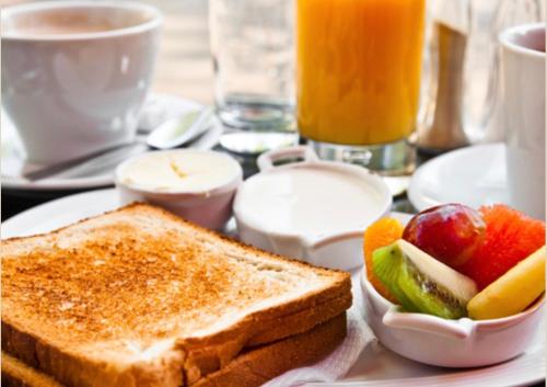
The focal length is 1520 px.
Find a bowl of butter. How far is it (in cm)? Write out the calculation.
Pixel: (183, 183)
Edges: (115, 173), (235, 191)
Size in the image = sqrt((235 - 115)**2 + (191 - 173)**2) = 121 px
Physical size ~ 6.4 cm
Depth = focal length * physical size / size in the image = 1520 * 6.4 / 121 = 80.4 cm
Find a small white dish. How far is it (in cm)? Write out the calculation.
Pixel: (310, 207)
Edges: (234, 202), (387, 213)
Size in the image = sqrt((387 - 234)**2 + (213 - 202)**2) = 153 px
Physical size ~ 7.9 cm
Depth = focal length * physical size / size in the image = 1520 * 7.9 / 153 = 78.5 cm
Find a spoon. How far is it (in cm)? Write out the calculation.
Pixel: (123, 151)
Edges: (31, 180), (210, 121)
Size in the image = sqrt((210 - 31)**2 + (180 - 121)**2) = 188 px
Physical size ~ 11.3 cm
Depth = focal length * physical size / size in the image = 1520 * 11.3 / 188 = 91.4 cm
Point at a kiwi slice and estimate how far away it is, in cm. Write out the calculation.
Pixel: (422, 281)
Edges: (373, 253), (466, 305)
Size in the image = sqrt((466 - 373)**2 + (305 - 253)**2) = 107 px
Physical size ~ 4.5 cm
Depth = focal length * physical size / size in the image = 1520 * 4.5 / 107 = 63.9 cm
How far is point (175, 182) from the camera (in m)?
0.80
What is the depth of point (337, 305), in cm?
68.3
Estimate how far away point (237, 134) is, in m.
0.93
